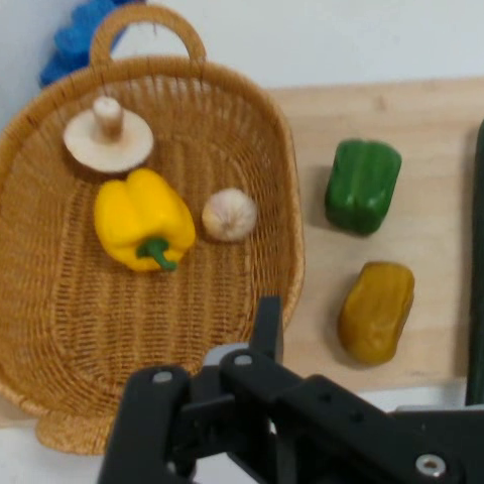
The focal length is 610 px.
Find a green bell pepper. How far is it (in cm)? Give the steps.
Pixel: (366, 168)
Opposite edges: (349, 230), (373, 140)
Span in the image = √((373 − 349)² + (230 − 140)²) = 93 px
True span ≈ 8.7 cm
Distance from the camera = focal length × true span ÷ span in the image = 610 × 8.7 ÷ 93 = 57.1 cm
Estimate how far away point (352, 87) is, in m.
0.693
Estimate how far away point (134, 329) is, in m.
0.519
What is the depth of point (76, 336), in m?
0.513
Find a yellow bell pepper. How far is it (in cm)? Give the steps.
Pixel: (144, 226)
Opposite edges: (125, 180), (162, 268)
Span in the image = √((162 − 125)² + (268 − 180)²) = 95 px
True span ≈ 8.2 cm
Distance from the camera = focal length × true span ÷ span in the image = 610 × 8.2 ÷ 95 = 52.7 cm
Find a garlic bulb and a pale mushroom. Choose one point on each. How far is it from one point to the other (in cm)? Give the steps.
Garlic bulb: pixel (229, 216), depth ≈ 53.4 cm
Pale mushroom: pixel (110, 140), depth ≈ 57.6 cm
Difference across the image ≈ 13.8 cm
Depth difference = 57.6 − 53.4 = 4.2 cm
Total distance = √(difference across the image² + depth difference²) = √(13.8² + 4.2²) = 14.4 cm
